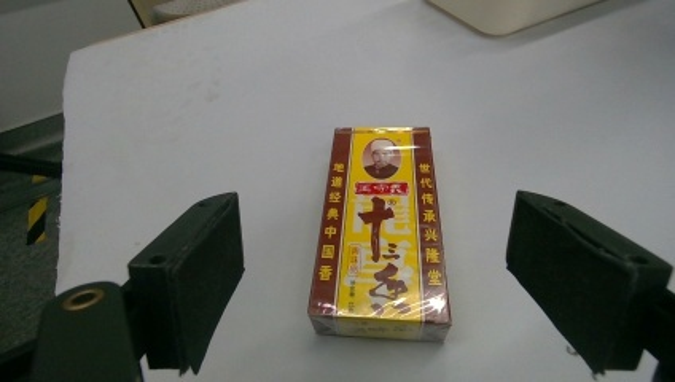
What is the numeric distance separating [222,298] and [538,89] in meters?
0.275

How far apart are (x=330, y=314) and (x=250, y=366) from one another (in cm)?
4.7

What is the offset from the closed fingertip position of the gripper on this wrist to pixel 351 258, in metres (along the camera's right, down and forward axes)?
(-0.004, 0.024, 0.045)

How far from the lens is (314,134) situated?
25.3cm

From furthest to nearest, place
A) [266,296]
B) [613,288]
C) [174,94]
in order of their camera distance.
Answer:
[174,94] > [266,296] > [613,288]

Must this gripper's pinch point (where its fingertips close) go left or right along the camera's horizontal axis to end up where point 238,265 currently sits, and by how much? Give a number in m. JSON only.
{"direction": "left", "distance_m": 0.037}

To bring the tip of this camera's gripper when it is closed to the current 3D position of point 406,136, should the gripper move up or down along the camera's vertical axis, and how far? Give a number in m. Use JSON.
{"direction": "up", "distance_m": 0.041}

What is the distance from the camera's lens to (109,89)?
32.0 cm

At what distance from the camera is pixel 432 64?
29.7 cm

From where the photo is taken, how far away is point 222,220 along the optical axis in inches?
3.33

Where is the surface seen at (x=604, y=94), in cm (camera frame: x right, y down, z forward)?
(19.5, -7.1, 25.2)

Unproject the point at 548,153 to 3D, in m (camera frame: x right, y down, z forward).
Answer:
(0.135, -0.024, 0.221)

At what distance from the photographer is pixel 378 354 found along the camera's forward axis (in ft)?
0.505

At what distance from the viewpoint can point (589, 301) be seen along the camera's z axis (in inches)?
2.76

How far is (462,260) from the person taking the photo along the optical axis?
0.179 metres

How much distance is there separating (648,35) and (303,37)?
0.308 m

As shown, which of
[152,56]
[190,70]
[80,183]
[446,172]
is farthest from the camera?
[152,56]

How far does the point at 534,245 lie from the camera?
0.284 feet

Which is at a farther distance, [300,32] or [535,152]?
[300,32]

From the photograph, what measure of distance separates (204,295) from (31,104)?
1.563 m

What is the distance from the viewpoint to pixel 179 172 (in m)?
0.241

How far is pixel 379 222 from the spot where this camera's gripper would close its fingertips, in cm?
5.8

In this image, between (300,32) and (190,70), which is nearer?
(190,70)

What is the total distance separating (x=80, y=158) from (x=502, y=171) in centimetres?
30.2

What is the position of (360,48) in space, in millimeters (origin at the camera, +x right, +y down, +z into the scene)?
(21, -135, 326)

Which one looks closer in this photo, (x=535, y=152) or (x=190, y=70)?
(x=535, y=152)

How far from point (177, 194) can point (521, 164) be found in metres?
0.222
